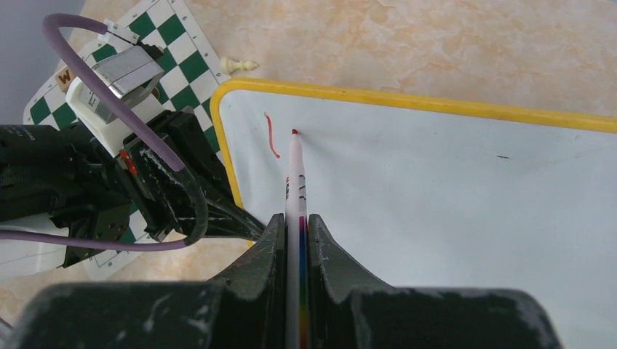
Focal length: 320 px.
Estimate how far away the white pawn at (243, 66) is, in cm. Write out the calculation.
Real size ≈ 5.1 cm
Endpoints: (221, 66), (257, 66)
Size in the image = 257 - 221 = 36 px
Distance = focal length · real size / size in the image = 320 · 5.1 / 36 = 45.3 cm
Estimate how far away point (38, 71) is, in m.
0.532
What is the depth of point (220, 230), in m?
0.275
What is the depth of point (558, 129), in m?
0.152
